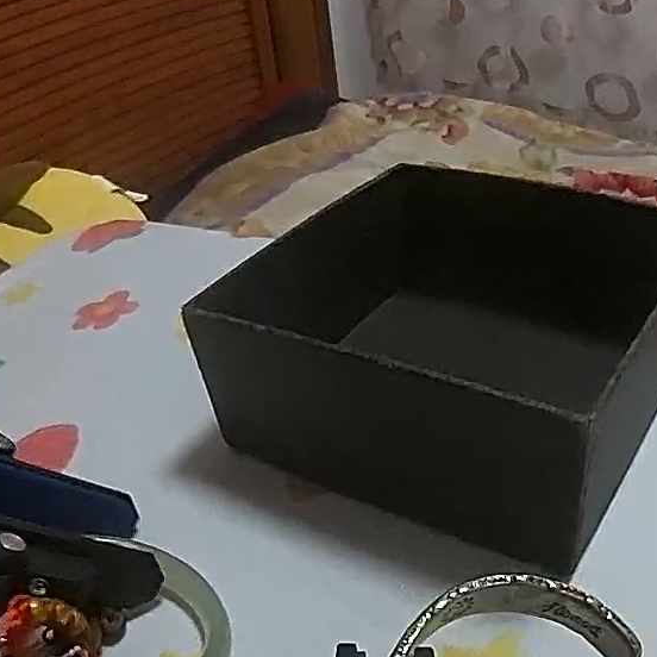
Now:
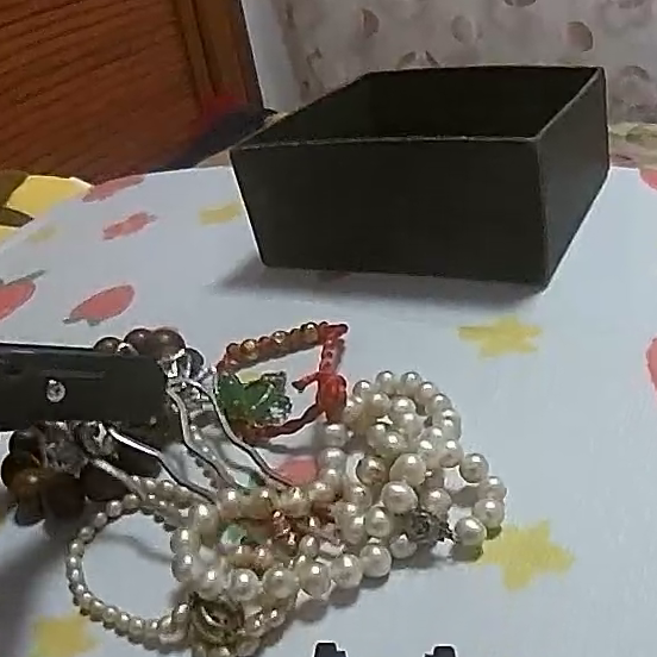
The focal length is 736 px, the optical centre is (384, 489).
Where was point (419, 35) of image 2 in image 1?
[506, 29]
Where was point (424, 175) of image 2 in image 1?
[423, 418]
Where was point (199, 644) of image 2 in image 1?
out of view
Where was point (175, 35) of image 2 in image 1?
[241, 10]
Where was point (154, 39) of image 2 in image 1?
[217, 13]
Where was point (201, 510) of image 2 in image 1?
out of view
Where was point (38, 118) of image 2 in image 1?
[80, 91]
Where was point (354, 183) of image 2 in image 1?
[331, 399]
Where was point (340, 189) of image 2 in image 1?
[315, 399]
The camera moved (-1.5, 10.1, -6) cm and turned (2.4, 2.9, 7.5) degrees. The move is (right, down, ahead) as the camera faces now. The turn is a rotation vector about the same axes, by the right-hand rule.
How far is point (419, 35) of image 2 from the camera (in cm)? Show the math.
In image 1: (506, 29)
Lens distortion: too large to triangulate
Depth by eye ≈ 190.9 cm
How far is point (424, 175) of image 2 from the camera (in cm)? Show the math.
In image 1: (423, 418)
Lens distortion: too large to triangulate
Depth by eye ≈ 24.5 cm
